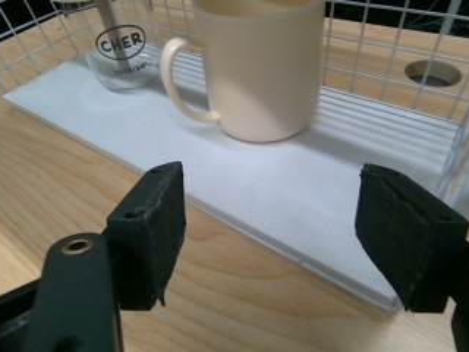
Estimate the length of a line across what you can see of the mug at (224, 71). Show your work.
Actual size ~ 10.3 cm
Endpoints: (161, 71), (321, 71)
Size in pixels = 321 - 161 = 160 px
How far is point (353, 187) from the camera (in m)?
0.200
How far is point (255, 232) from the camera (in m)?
0.190
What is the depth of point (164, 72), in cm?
18.8
